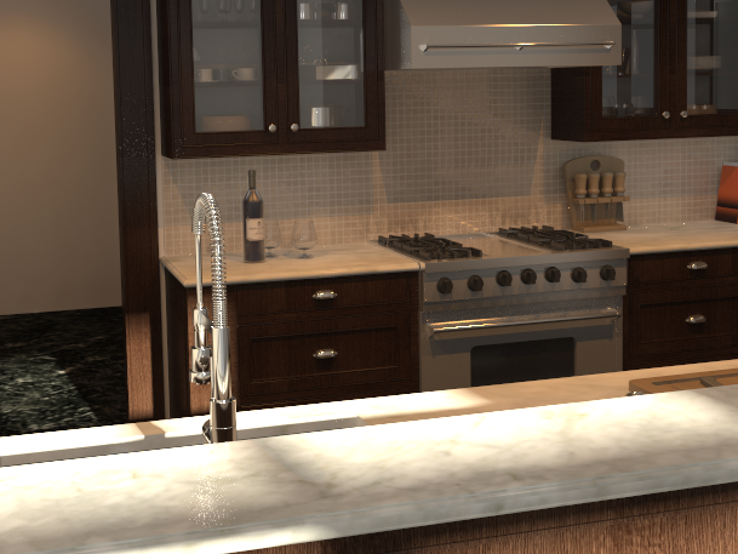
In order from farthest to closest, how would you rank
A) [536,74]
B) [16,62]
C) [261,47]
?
[16,62] > [536,74] > [261,47]

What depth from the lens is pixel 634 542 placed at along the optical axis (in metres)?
1.51

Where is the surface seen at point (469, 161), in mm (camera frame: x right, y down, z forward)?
(461, -532, 4938)

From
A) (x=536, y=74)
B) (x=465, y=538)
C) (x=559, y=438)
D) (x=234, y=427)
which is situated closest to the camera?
(x=465, y=538)

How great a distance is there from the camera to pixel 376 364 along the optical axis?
4.30 meters

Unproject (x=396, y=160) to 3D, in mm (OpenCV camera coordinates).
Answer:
(125, -526, 4822)

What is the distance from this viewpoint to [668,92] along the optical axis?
488cm

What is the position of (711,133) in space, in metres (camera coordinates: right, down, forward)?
(1.57, -0.66, 4.99)

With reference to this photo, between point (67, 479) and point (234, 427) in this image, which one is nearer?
point (67, 479)

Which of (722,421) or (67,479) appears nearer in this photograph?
(67,479)

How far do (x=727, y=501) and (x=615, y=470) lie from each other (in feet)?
0.60

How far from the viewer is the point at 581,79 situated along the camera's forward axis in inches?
187

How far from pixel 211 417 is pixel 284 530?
0.46 m

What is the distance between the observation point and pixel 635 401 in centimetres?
178

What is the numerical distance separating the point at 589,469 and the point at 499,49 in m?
3.02

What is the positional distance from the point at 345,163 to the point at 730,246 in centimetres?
169

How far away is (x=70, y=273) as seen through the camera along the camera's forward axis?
7881 millimetres

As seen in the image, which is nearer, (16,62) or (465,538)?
(465,538)

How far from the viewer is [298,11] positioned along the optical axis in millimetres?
4267

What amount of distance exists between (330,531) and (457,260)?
2.99m

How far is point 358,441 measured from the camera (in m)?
1.59

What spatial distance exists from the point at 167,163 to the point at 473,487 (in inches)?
130

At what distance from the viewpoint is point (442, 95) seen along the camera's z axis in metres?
4.84
